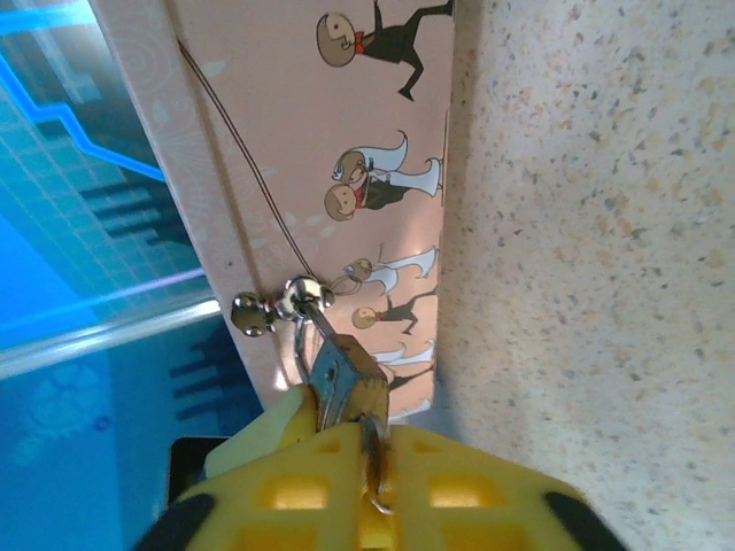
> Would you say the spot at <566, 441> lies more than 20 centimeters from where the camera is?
no
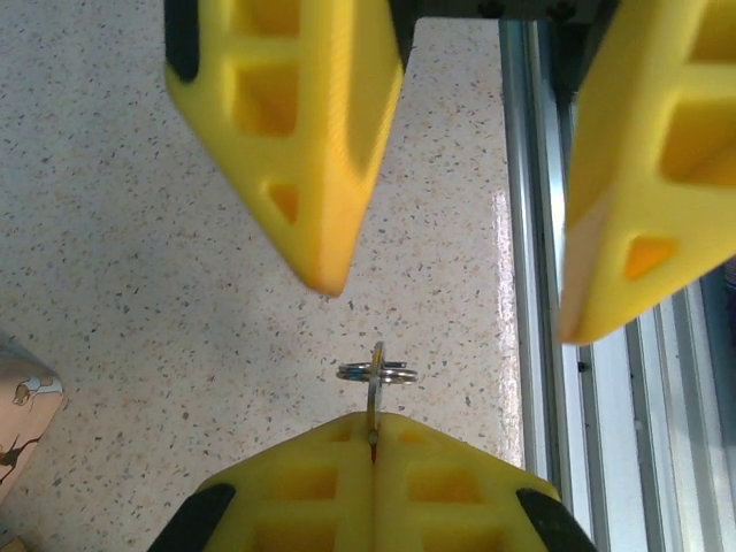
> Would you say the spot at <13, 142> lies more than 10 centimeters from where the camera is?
yes
